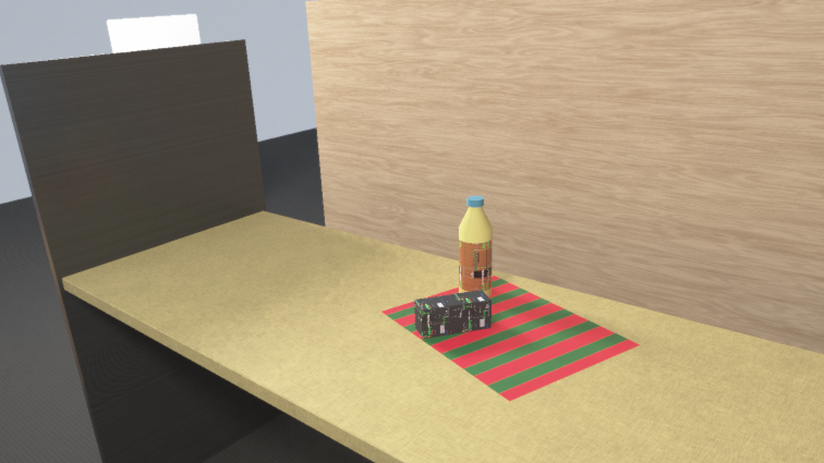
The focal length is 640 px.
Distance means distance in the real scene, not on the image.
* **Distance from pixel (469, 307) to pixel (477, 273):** 13 centimeters
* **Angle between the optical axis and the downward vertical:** 70 degrees
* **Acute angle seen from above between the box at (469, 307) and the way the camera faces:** 75 degrees
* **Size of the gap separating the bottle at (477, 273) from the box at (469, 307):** 7 centimeters
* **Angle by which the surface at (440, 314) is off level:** 90 degrees
